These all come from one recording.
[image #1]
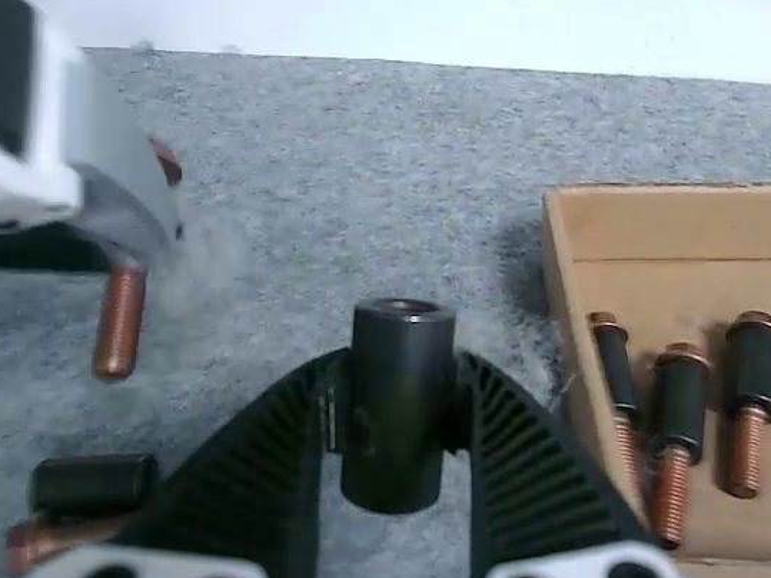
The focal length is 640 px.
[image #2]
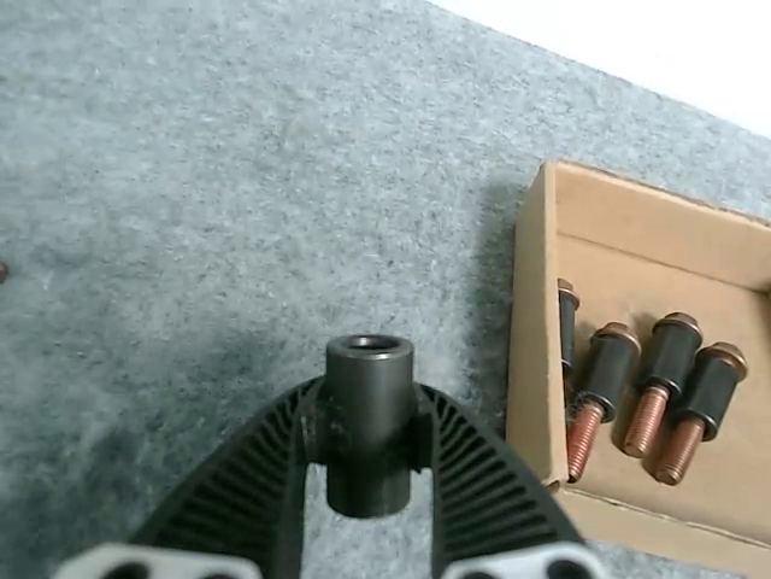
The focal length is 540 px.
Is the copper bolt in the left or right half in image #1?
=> left
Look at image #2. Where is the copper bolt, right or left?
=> right
